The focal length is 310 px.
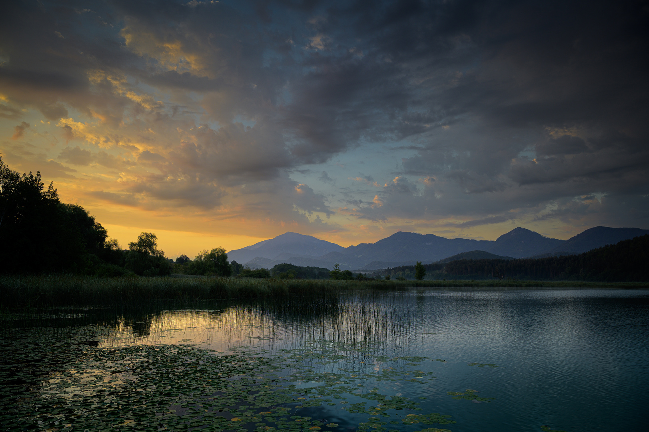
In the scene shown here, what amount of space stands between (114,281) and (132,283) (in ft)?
4.66

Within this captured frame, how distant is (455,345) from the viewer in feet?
49.2

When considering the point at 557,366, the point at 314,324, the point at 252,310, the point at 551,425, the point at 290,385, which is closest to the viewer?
the point at 551,425

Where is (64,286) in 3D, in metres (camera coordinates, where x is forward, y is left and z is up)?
(24.16, 20.03, -5.40)

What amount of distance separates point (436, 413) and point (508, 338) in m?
12.3

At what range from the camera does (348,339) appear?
15.6 m

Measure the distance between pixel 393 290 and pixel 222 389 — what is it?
203 feet

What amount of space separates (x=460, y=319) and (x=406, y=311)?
5207mm

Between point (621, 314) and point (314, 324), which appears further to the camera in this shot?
point (621, 314)

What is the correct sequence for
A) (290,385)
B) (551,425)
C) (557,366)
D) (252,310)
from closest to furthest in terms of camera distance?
(551,425)
(290,385)
(557,366)
(252,310)

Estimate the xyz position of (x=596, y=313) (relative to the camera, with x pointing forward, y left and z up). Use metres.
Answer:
(27.53, -23.88, -8.54)

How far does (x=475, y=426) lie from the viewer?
22.7ft

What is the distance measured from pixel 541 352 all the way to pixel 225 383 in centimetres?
1354

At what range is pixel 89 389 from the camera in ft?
25.4

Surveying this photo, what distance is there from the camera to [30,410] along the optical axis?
647 centimetres

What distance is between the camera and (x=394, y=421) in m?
6.85

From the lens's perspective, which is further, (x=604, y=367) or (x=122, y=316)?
(x=122, y=316)

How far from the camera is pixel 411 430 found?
642 centimetres

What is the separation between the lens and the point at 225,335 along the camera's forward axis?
52.1 ft

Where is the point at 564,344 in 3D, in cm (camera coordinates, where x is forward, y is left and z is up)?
(1548, -1183, -634)

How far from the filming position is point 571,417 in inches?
300

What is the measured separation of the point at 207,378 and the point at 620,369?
14.5 meters
